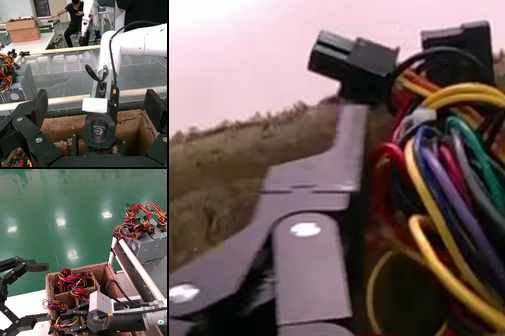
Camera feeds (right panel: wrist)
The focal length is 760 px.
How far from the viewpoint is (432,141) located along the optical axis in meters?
0.162

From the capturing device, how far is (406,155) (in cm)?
15.8

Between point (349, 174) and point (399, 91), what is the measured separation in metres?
0.057

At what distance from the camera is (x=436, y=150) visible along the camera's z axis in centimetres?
16.1

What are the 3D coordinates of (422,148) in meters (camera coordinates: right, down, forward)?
(0.018, -0.004, 0.159)

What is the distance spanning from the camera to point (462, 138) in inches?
6.42

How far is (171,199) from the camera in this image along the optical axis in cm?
18.9

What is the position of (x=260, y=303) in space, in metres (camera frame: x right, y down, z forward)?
(-0.010, 0.018, 0.107)

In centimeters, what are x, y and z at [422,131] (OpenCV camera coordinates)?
(1.9, -0.8, 16.3)

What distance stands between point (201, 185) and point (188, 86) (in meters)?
0.423

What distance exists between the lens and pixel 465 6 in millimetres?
606

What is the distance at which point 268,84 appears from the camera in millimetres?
588

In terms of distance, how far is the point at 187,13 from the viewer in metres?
0.652

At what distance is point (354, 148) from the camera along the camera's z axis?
5.67 inches
